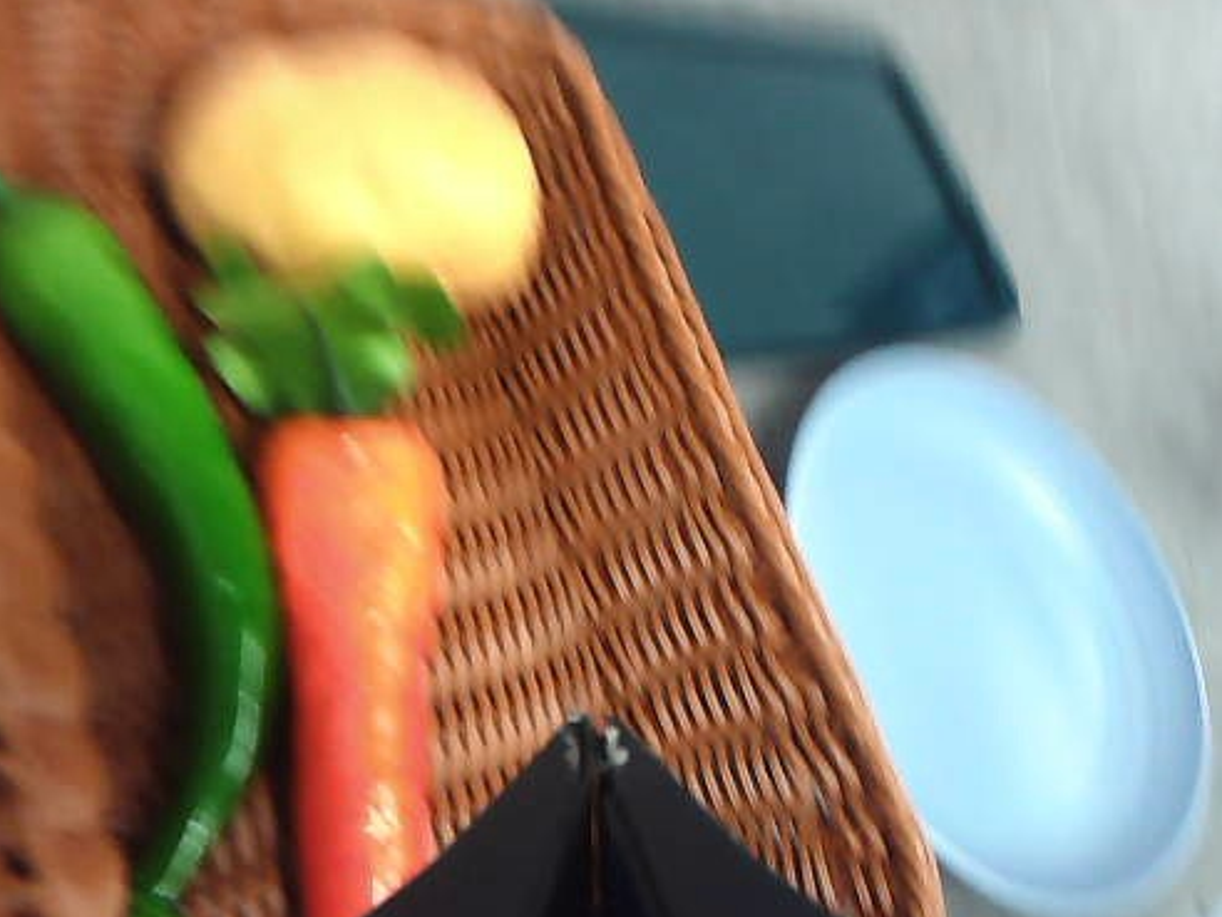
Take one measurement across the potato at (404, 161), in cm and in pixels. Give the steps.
Physical size ≈ 9.0 cm
Opposite edges: (169, 122), (536, 184)
Size in the image = sqrt((536 - 169)^2 + (184 - 122)^2) = 372 px
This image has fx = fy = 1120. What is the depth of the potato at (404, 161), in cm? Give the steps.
Depth = focal length * physical size / size in the image = 1120 * 9.0 / 372 = 27.1 cm
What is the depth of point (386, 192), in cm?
26.6
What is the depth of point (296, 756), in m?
0.248
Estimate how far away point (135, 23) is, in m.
0.272
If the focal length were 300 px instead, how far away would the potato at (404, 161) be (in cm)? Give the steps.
Depth = focal length * physical size / size in the image = 300 * 9.0 / 372 = 7.3 cm
